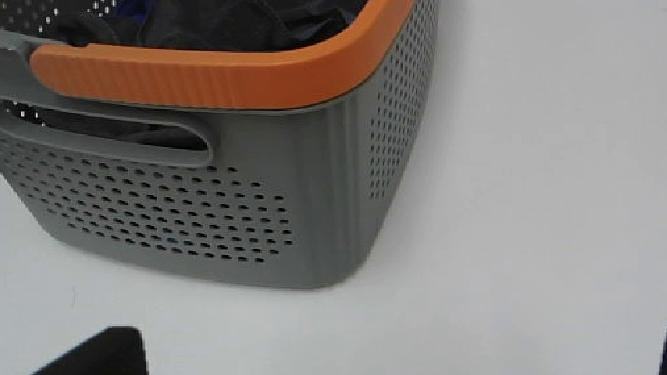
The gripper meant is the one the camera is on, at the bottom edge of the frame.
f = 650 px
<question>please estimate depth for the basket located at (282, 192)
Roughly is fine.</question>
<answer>13in</answer>
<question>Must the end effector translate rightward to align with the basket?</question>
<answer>no</answer>
